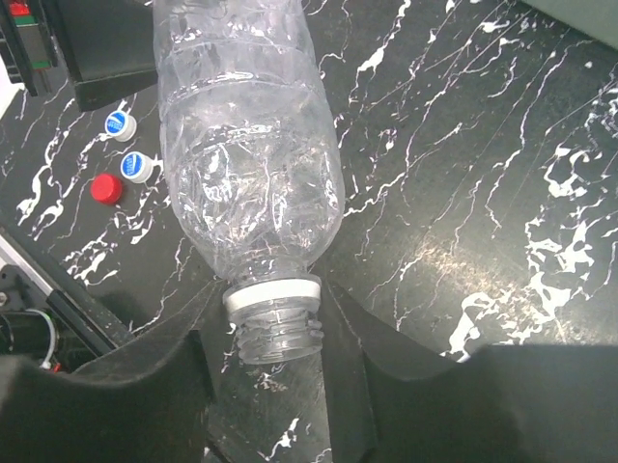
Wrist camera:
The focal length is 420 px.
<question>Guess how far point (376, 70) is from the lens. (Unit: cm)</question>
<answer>38.8 cm</answer>
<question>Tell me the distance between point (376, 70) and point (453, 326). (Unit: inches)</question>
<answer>9.2 in</answer>
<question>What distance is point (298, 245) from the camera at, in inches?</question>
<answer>5.3 in</answer>
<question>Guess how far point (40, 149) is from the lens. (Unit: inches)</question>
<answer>18.7 in</answer>
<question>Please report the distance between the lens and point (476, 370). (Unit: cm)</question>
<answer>4.0 cm</answer>
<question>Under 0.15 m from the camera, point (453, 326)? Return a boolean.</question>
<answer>false</answer>
